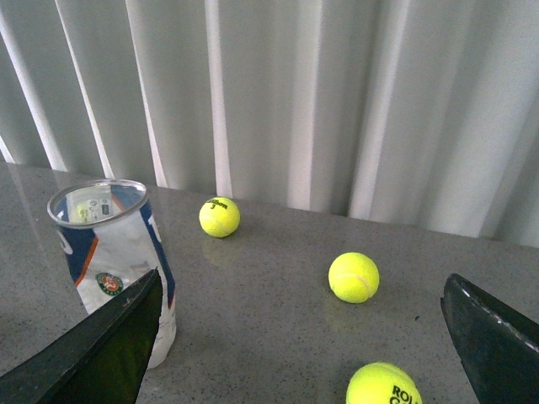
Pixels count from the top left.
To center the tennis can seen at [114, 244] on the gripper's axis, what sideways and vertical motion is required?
left by 13.3 cm; down by 9.0 cm

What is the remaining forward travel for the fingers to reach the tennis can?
about 13.9 cm

